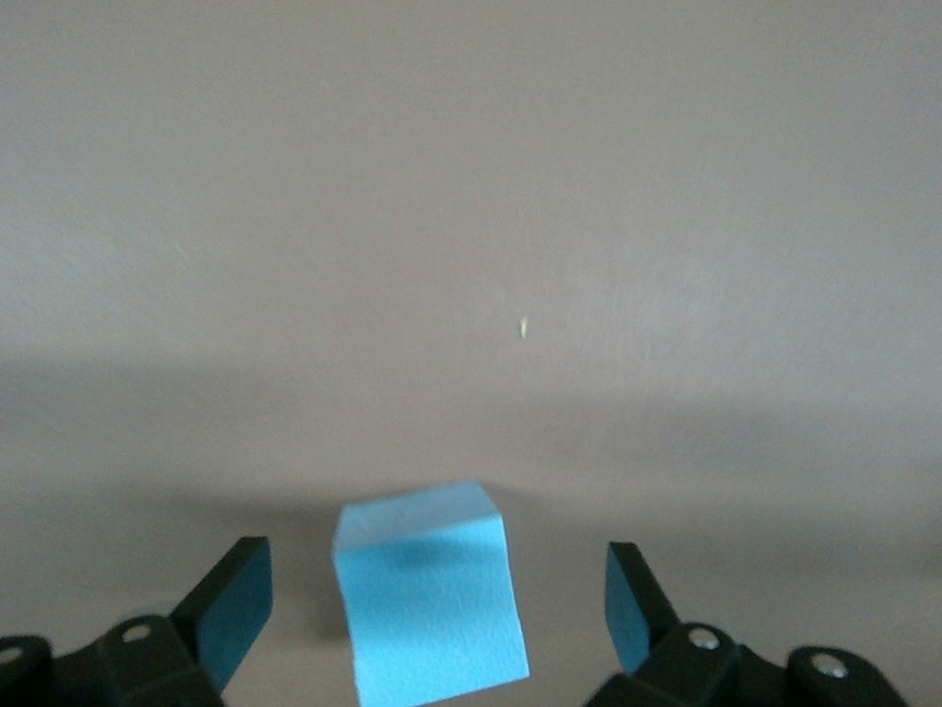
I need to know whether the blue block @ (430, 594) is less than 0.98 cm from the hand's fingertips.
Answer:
no
